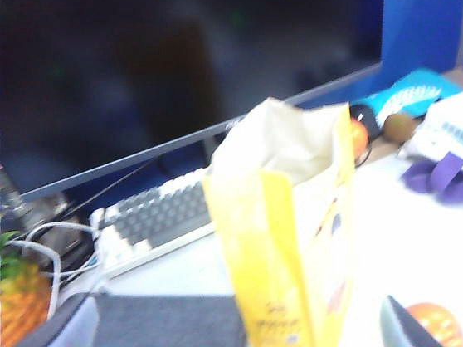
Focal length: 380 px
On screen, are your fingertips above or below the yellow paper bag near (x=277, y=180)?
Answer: below
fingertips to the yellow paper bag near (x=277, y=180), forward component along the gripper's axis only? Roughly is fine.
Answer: 183 mm
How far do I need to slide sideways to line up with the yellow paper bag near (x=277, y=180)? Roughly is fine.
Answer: 11 mm to the right
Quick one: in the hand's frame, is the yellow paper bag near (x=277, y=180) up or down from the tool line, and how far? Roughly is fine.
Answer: 87 mm down
